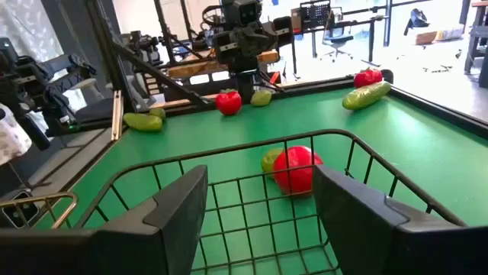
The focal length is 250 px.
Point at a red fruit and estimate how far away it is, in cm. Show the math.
Pixel: (227, 100)
Edge pixels: (216, 103), (241, 103)
Size in the image = 241 - 216 = 25 px
Physical size ≈ 6.7 cm
Depth = focal length × physical size / size in the image = 250 × 6.7 / 25 = 67.0 cm
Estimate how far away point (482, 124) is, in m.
0.403
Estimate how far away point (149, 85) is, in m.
0.824
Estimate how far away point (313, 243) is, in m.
0.265
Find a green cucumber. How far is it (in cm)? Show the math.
Pixel: (364, 95)
Edge pixels: (362, 87), (370, 104)
Size in the image = √((370 - 362)² + (104 - 87)²) = 19 px
Physical size ≈ 4.5 cm
Depth = focal length × physical size / size in the image = 250 × 4.5 / 19 = 59.2 cm
